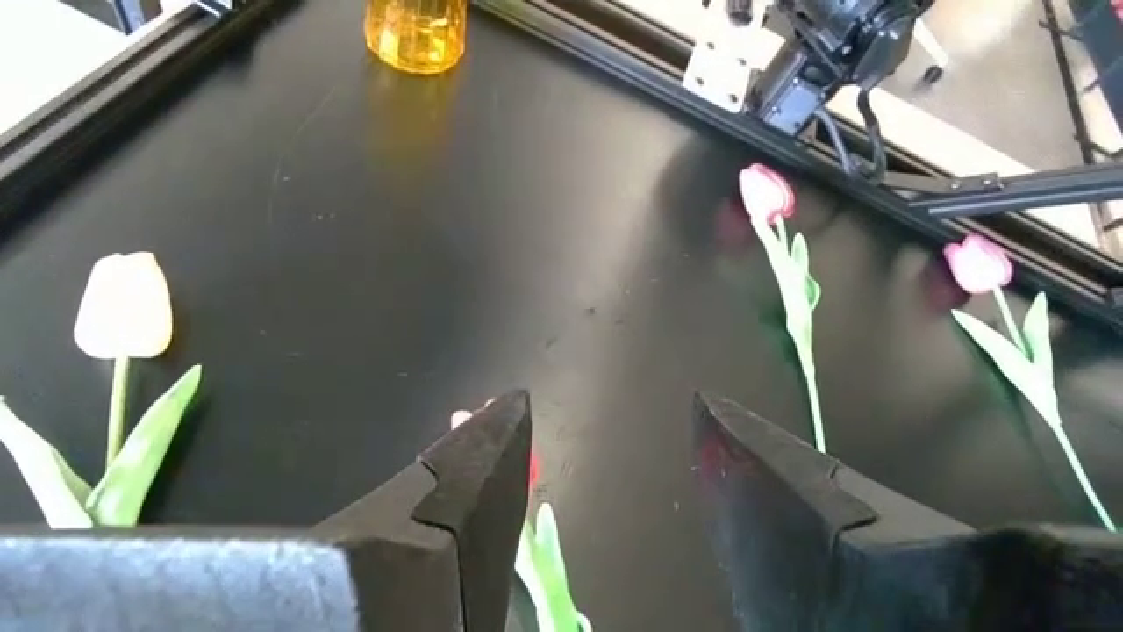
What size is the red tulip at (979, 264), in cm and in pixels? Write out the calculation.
Actual size ≈ 4.6 cm
Endpoints: (967, 236), (991, 290)
Apparent size = sqrt((991 - 967)^2 + (290 - 236)^2) = 59 px
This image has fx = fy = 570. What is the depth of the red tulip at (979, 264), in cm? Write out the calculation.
Depth = focal length * actual size / apparent size = 570 * 4.6 / 59 = 44.4 cm
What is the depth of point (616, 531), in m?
0.281
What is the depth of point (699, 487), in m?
0.305
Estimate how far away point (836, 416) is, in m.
0.354
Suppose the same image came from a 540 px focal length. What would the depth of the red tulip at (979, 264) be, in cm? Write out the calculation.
Depth = focal length * actual size / apparent size = 540 * 4.6 / 59 = 42.1 cm
